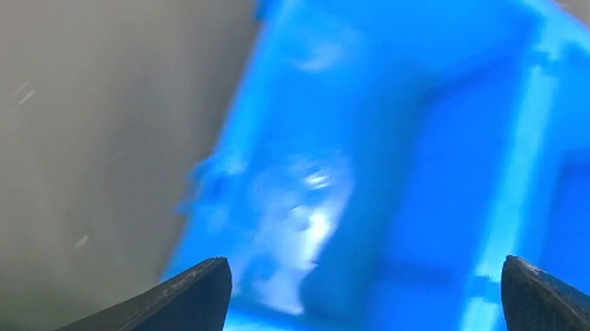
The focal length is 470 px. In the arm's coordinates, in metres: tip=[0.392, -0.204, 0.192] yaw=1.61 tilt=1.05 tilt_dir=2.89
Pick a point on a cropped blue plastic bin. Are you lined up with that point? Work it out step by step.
Cropped blue plastic bin: at (429, 126)
Going straight down, the gripper lands at: (248, 266)
Offset right in the image ≈ 0.124 m
Offset up in the image ≈ 0.100 m
Image right, in the arm's axes = (cos(yaw), sin(yaw)) = (cos(1.61), sin(1.61)) = (-0.039, 0.999)
Image up, in the arm's axes = (-sin(yaw), cos(yaw)) = (-0.999, -0.039)
Move = offset right * image right + offset up * image up = 0.124 * (-0.039, 0.999) + 0.100 * (-0.999, -0.039) = (-0.105, 0.120) m
New position = tip + move = (0.392, -0.204) + (-0.105, 0.120) = (0.287, -0.084) m
Length of the move = sqrt((-0.105)^2 + 0.120^2) = 0.159 m
Lined up (within 0.02 m)? 0.159 >= 0.02, so no
